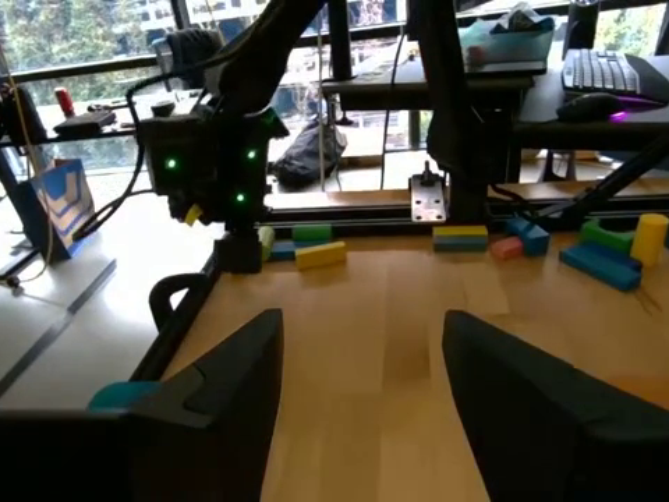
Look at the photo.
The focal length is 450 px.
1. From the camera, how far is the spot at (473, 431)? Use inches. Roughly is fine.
4 inches
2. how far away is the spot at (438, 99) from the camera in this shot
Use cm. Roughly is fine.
59 centimetres
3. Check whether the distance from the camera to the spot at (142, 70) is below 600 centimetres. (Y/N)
Y
